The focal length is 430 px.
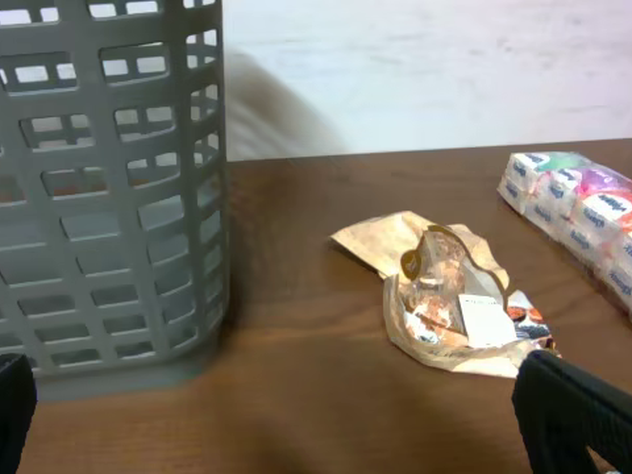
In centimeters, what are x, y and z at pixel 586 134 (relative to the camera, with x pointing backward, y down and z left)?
(-64.4, -14.7, -38.8)

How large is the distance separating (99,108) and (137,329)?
131 mm

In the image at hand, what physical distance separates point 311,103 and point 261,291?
1.022ft

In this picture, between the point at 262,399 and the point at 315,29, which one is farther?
the point at 315,29

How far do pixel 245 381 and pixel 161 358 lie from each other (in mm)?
62

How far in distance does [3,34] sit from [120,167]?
0.060 m

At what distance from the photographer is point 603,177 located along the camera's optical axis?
0.403 meters

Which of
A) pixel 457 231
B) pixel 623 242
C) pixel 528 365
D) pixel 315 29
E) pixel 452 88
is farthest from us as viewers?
pixel 452 88

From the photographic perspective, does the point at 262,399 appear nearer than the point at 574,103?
Yes

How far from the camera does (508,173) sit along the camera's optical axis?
0.481m

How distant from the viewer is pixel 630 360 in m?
0.310

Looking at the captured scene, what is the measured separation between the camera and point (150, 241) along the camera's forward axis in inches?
7.96

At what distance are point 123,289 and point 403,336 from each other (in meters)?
0.178

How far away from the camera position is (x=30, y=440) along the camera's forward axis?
0.810 feet

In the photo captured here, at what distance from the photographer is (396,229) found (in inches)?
14.44

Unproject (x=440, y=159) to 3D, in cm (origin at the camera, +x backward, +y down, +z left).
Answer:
(-59.8, -10.5, -16.8)

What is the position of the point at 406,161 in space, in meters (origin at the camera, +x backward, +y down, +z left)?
(-0.595, -0.104, -0.122)

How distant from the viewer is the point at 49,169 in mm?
166

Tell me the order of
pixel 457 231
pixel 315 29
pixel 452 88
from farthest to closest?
pixel 452 88 → pixel 315 29 → pixel 457 231

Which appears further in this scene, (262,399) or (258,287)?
(258,287)

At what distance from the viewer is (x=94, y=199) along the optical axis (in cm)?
17.9

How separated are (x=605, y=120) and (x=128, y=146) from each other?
0.685m

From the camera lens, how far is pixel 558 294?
1.204 feet
